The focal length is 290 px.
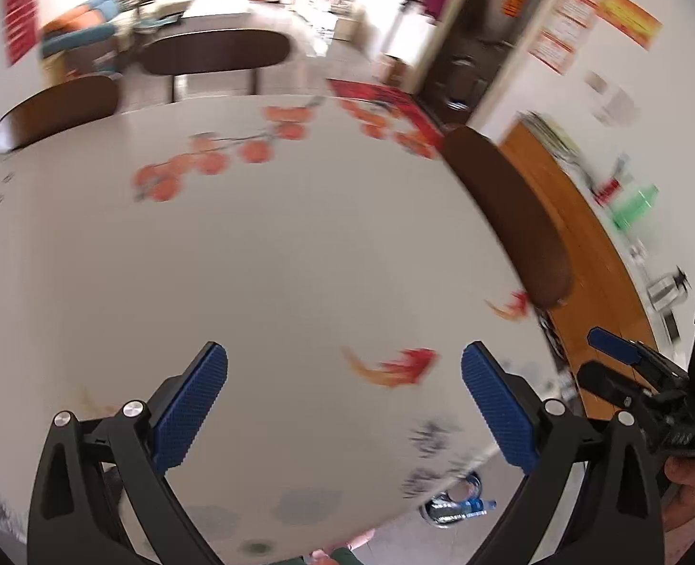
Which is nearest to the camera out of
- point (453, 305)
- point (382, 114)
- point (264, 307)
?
point (264, 307)

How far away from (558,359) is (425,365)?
5.088 feet

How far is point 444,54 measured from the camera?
1979 millimetres

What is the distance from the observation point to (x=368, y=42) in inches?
106.05

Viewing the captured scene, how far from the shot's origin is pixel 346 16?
8.973 ft

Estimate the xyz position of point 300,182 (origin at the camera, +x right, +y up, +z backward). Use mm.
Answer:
(-73, 155, -438)

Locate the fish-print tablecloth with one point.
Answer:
(272, 276)

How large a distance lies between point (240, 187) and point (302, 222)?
0.369ft

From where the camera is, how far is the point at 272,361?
0.998 ft

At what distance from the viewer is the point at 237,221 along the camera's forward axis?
0.37m

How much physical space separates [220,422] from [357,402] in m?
0.15

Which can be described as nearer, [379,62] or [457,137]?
[457,137]

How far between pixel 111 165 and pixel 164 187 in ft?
0.46

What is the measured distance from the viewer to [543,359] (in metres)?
0.41

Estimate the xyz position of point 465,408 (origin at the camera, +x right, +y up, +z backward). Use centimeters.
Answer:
(15.3, -16.5, -33.9)

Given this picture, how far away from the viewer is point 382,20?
7.697 ft

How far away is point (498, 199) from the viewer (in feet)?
1.79

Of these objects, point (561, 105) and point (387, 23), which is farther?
point (387, 23)
